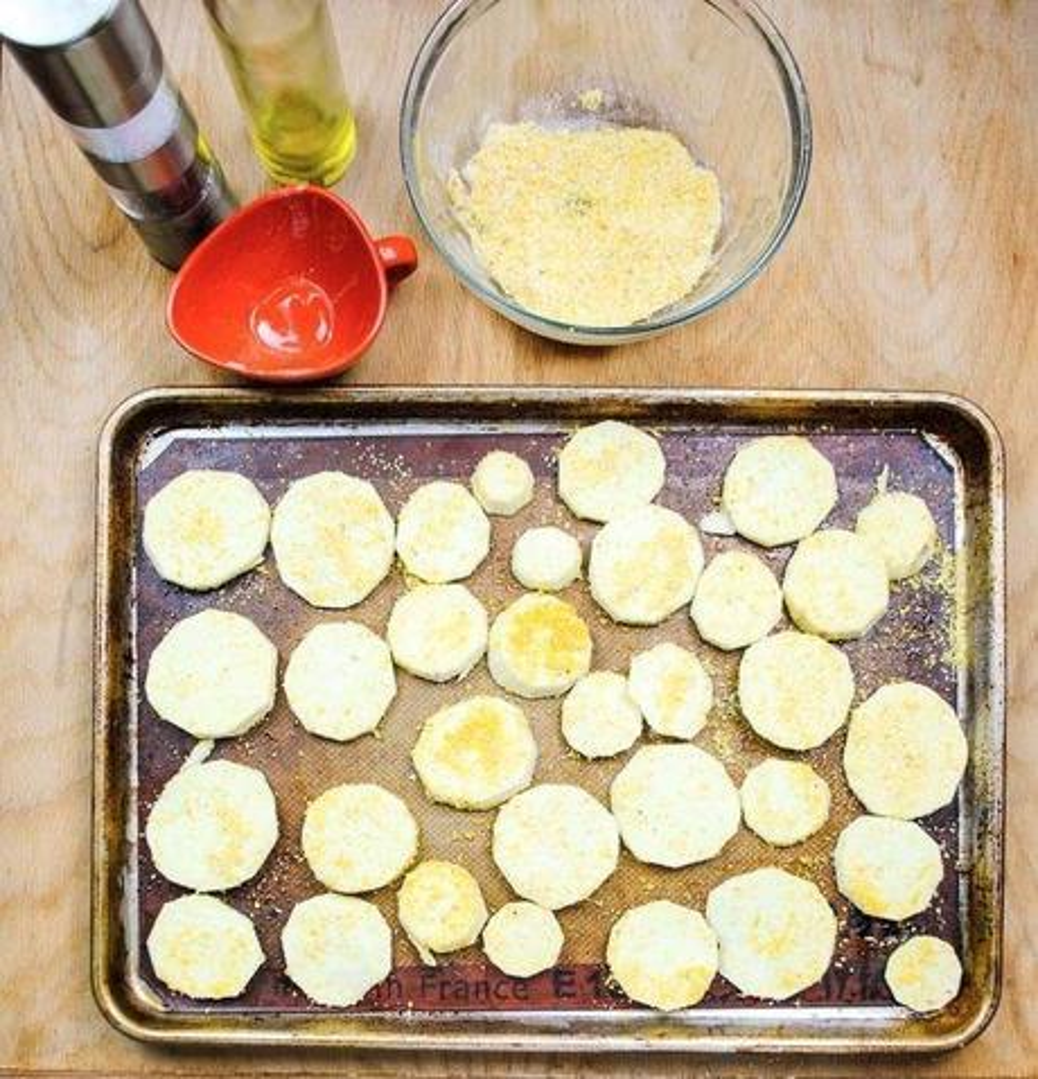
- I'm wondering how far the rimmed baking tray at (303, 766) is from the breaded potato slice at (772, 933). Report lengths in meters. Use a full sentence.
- The breaded potato slice at (772, 933) and the rimmed baking tray at (303, 766) sit about 0.245 meters from each other.
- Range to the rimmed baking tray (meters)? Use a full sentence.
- The scene depth at the rimmed baking tray is 1.042 meters.
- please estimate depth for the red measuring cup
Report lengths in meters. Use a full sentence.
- The distance between the lens and the red measuring cup is 1.044 meters.
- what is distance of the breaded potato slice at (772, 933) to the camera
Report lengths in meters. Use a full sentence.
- Seen from the camera, the breaded potato slice at (772, 933) lies at a depth of 1.028 meters.
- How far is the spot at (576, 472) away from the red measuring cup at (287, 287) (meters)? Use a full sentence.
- The straight-line distance between the spot at (576, 472) and the red measuring cup at (287, 287) is 0.171 meters.
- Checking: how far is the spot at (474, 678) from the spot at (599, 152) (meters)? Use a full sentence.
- From the spot at (474, 678) to the spot at (599, 152) it is 0.271 meters.
